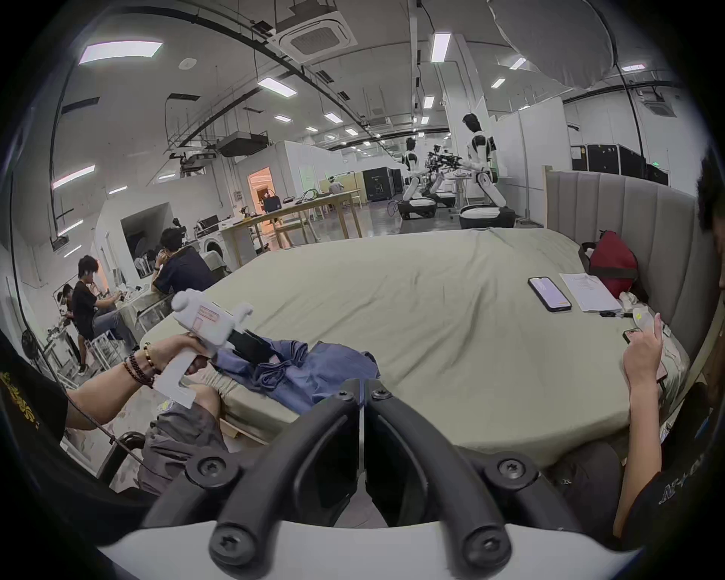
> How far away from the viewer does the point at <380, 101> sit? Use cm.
I'd say 623.1 cm.
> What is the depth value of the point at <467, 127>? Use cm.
Roughly 188.8 cm.
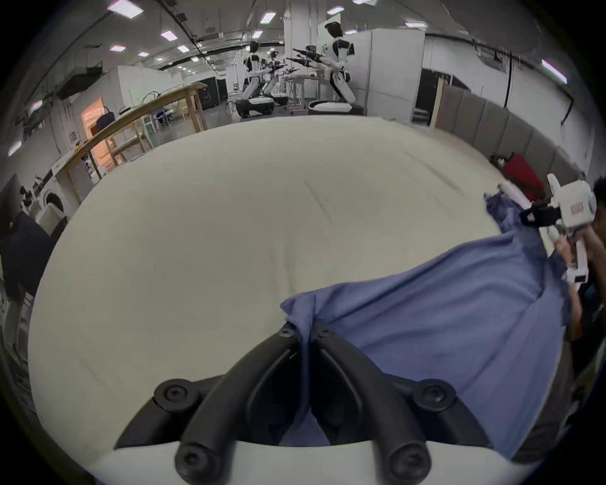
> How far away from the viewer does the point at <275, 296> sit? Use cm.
I'd say 15.5 cm.
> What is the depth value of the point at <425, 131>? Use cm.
Roughly 68.7 cm.
